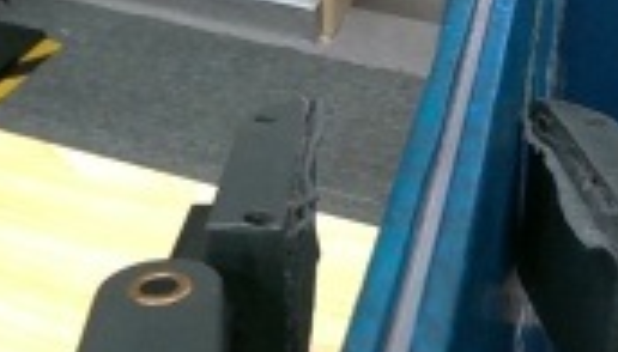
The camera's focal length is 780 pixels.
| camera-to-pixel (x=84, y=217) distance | 0.47m |
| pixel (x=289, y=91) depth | 1.51m |
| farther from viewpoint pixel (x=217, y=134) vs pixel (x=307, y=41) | pixel (x=307, y=41) |
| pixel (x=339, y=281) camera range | 0.43m |
